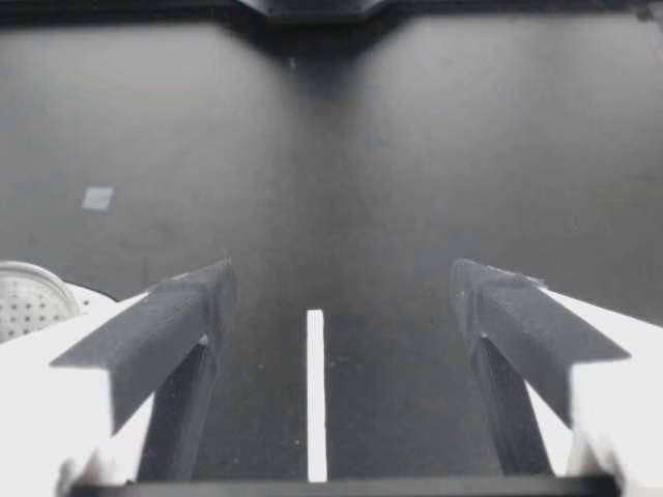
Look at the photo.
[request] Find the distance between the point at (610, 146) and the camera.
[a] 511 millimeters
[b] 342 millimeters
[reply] [a] 511 millimeters
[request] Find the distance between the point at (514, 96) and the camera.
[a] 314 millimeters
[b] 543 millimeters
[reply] [b] 543 millimeters
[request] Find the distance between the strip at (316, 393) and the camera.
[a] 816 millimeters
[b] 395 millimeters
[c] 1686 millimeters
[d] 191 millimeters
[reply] [b] 395 millimeters
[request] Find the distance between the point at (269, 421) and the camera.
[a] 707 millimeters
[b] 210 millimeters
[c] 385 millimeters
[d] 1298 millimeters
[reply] [c] 385 millimeters
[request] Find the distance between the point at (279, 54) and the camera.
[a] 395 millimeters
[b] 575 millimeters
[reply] [b] 575 millimeters
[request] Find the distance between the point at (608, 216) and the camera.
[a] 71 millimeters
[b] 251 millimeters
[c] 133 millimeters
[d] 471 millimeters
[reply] [d] 471 millimeters
